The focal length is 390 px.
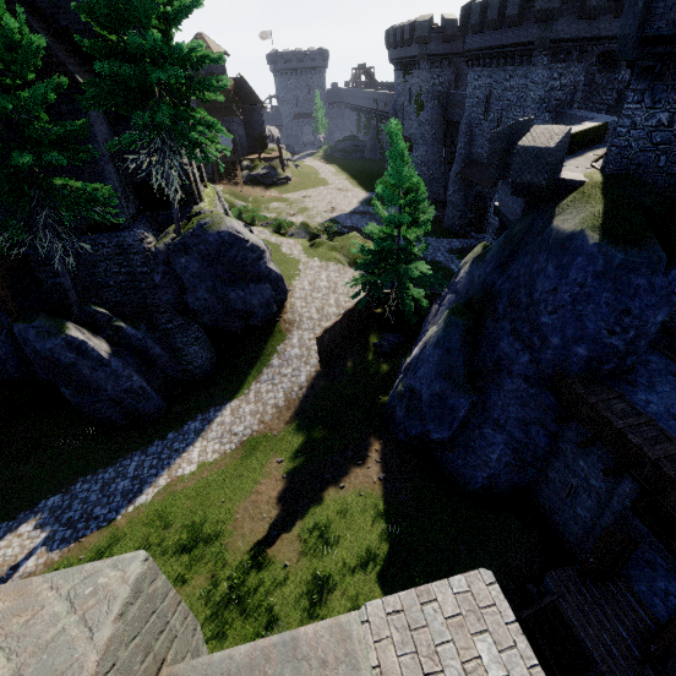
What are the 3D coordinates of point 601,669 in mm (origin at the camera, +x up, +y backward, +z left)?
(-8603, -9486, -6853)

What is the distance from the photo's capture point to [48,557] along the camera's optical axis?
48.2 feet

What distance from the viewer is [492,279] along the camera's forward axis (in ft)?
49.7

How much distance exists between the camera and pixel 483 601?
2578 mm

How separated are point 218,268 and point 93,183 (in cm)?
653

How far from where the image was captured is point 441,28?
132 ft

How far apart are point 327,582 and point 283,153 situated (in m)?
59.9

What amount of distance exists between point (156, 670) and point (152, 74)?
16237 millimetres

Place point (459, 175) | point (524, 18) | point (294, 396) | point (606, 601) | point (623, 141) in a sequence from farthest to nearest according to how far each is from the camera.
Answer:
point (459, 175), point (524, 18), point (294, 396), point (623, 141), point (606, 601)

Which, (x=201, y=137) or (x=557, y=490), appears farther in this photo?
(x=201, y=137)

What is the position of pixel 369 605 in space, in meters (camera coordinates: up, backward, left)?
(-1.86, -2.63, -0.22)

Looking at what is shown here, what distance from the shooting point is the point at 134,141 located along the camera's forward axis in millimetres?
16687

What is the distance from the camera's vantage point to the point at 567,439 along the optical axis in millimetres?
12073

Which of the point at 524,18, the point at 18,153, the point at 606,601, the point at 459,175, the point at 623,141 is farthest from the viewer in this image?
the point at 459,175

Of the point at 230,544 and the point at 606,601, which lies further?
the point at 230,544

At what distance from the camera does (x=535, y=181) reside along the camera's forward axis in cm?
1414

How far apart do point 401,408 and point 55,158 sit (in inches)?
631

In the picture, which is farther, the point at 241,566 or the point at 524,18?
the point at 524,18

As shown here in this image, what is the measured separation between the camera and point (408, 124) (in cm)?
4845

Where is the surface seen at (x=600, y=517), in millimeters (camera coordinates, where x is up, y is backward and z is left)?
(-5375, -11138, -7864)

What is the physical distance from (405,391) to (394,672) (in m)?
15.3

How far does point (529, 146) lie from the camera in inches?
545

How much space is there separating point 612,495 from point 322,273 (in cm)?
2095
